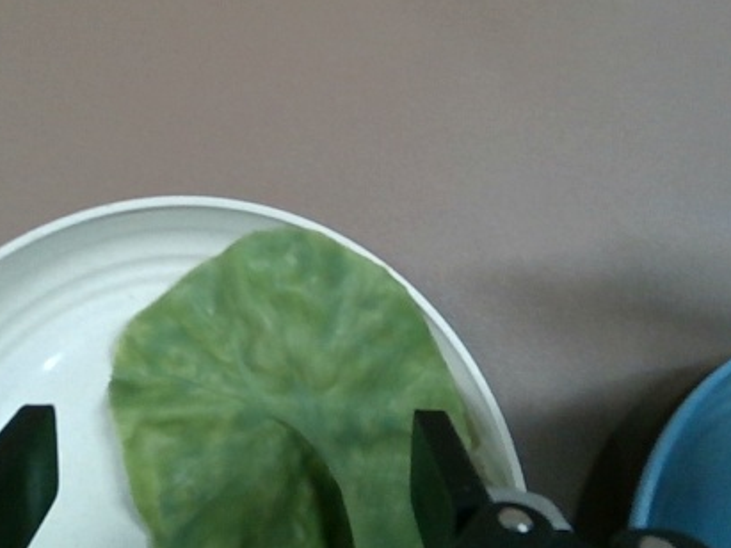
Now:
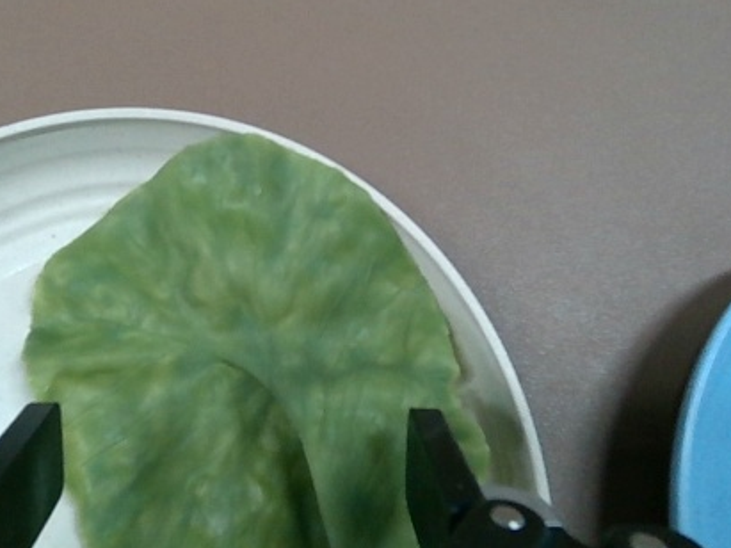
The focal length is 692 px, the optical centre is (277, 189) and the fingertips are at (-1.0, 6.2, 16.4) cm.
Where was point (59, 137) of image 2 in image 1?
[146, 216]
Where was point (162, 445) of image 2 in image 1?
[222, 487]
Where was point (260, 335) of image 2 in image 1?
[309, 400]
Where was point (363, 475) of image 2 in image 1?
[392, 526]
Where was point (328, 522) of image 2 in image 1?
out of view
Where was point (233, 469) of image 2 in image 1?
[281, 511]
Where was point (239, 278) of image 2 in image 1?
[296, 352]
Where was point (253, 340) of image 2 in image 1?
[303, 404]
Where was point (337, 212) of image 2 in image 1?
[381, 304]
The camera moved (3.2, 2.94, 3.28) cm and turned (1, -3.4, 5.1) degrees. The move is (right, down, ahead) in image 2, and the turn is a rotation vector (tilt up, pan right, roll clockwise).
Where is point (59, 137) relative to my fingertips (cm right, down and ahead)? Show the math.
In image 1: (146, 216)
Lens distortion: small
Corrected for the turn = (146, 216) rotated by (-1, 3.4, -5.1) degrees = (191, 237)
Disparity in x = 191 - 59 = 132 px
Pixels from centre = 191 - 277 = -86 px
Depth = (focal length * move right - pixels from centre * move ahead) / disparity = (692 * 3.2 - (-86) * 3.28) / 132 = (2214.4 - (-282.08)) / 132 = 2496.48 / 132 = 18.9 cm
Right of the camera = (x - centre x) * depth / focal length = (59 - 277) * 18.9 / 692 = -6.0 cm
Down from the camera = (y - centre y) * depth / focal length = (137 - 189) * 18.9 / 692 = -1.4 cm
Offset = (right, down, depth) - fingertips = (-6.0, -1.4, 18.9) - (-1.0, 6.2, 16.4) = (-5.0, -7.6, 2.5) cm
If I closed now, would that point be between the fingertips? no
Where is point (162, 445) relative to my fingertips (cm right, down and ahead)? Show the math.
In image 1: (222, 487)
Lens distortion: small
Corrected for the turn = (222, 487) rotated by (-1, 3.4, -5.1) degrees = (290, 503)
Disparity in x = 290 - 162 = 128 px
Pixels from centre = 290 - 277 = 13 px
Depth = (focal length * move right - pixels from centre * move ahead) / disparity = (692 * 3.2 - 13 * 3.28) / 128 = (2214.4 - 42.64) / 128 = 2171.76 / 128 = 17.0 cm
Right of the camera = (x - centre x) * depth / focal length = (162 - 277) * 17.0 / 692 = -2.8 cm
Down from the camera = (y - centre y) * depth / focal length = (445 - 189) * 17.0 / 692 = 6.3 cm
Offset = (right, down, depth) - fingertips = (-2.8, 6.3, 17.0) - (-1.0, 6.2, 16.4) = (-1.8, 0.1, 0.6) cm
If I closed now, would that point be between the fingertips? maybe
